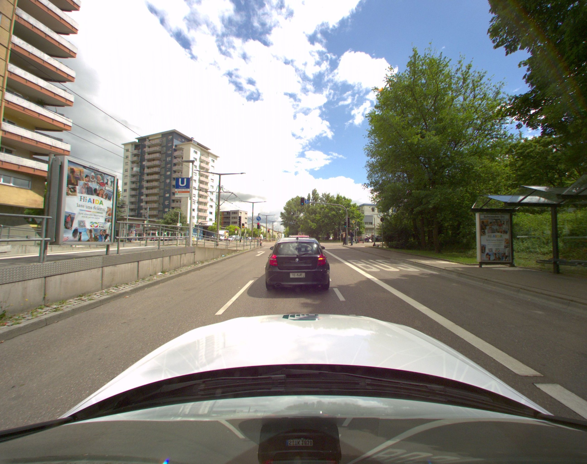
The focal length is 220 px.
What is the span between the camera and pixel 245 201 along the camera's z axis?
53.3 meters

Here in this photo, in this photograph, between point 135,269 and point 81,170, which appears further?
point 135,269

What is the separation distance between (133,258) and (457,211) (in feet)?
57.4

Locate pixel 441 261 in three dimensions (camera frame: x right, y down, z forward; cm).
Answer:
(703, 147, 1072)

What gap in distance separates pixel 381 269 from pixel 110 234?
923 cm

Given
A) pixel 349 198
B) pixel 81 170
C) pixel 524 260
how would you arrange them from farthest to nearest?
pixel 349 198, pixel 524 260, pixel 81 170

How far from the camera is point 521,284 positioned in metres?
5.68

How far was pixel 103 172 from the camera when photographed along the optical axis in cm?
552

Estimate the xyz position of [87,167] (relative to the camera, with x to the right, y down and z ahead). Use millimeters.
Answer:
(-4913, -1446, 5143)

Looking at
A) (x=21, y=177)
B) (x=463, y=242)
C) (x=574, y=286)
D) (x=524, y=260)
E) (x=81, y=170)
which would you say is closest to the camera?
(x=81, y=170)

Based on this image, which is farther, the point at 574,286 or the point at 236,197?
the point at 236,197

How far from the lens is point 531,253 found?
458 inches

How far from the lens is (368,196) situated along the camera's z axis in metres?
23.6

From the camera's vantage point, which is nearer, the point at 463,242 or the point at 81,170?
the point at 81,170

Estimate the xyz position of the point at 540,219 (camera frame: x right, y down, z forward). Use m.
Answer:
(15.21, -0.68, 13.72)

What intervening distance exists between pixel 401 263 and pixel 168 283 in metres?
10.3

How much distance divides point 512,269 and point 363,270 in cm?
535

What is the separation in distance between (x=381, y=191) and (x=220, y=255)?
12057mm

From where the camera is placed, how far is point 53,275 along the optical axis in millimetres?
4368

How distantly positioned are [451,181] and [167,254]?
15889 millimetres

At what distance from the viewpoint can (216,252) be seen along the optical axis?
13062mm

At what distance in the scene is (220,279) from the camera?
7.35 metres

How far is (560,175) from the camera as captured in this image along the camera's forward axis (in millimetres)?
24081
